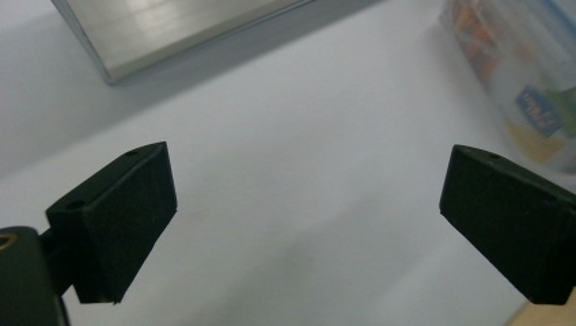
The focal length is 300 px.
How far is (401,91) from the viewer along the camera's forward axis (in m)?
0.214

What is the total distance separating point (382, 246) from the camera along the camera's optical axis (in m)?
0.151

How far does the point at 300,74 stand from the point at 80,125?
6.38 inches

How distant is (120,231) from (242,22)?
0.232 m

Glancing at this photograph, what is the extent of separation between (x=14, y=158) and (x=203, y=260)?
15.0 cm

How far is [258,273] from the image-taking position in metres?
0.145

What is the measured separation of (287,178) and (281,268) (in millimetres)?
52

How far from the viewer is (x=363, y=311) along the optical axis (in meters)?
0.134

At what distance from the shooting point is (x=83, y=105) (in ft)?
0.706

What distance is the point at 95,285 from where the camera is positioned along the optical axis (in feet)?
0.212

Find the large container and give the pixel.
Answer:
[522, 75]

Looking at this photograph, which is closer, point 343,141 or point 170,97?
point 343,141

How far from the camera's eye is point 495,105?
20.3cm

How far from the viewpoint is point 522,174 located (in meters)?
0.074

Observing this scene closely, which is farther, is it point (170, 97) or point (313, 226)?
point (170, 97)

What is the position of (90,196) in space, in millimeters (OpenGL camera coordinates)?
(-43, -7, -64)

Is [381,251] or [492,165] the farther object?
[381,251]

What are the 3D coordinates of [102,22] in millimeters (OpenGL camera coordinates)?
(-161, 122, -253)
